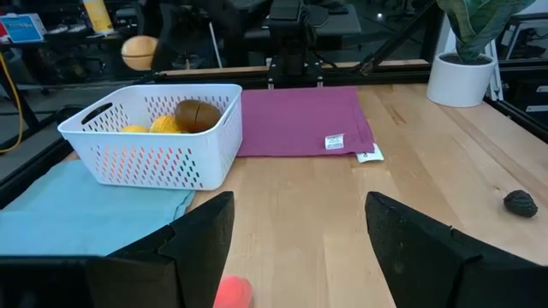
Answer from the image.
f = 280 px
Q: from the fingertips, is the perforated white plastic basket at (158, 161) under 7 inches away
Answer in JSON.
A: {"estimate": false}
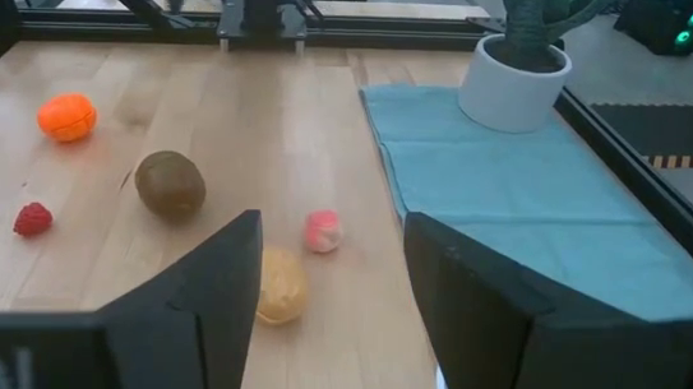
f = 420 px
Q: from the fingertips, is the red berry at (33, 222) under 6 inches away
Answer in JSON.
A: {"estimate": false}
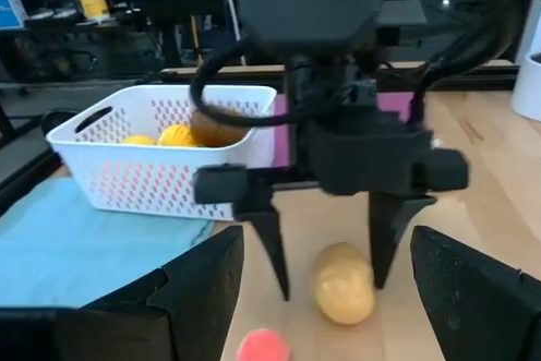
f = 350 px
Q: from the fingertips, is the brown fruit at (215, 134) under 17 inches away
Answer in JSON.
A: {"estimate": true}
